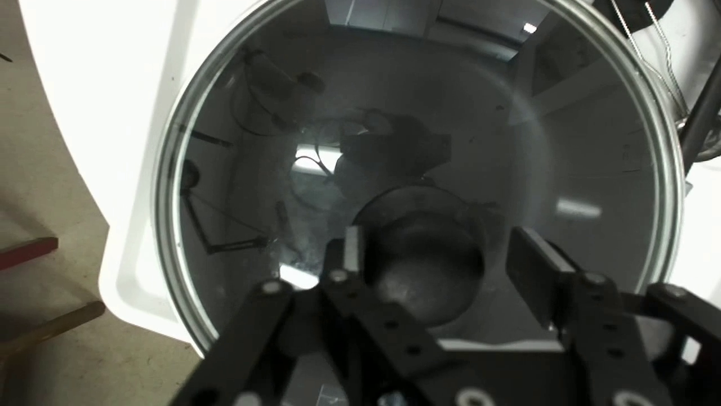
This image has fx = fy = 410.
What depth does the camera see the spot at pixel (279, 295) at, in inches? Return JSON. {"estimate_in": 4.4}
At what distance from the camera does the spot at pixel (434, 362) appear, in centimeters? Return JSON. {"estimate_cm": 8.4}
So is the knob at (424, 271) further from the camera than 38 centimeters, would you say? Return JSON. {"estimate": false}
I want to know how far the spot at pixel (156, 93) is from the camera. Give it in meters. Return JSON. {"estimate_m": 0.302}
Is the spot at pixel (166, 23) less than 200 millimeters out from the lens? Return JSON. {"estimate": false}
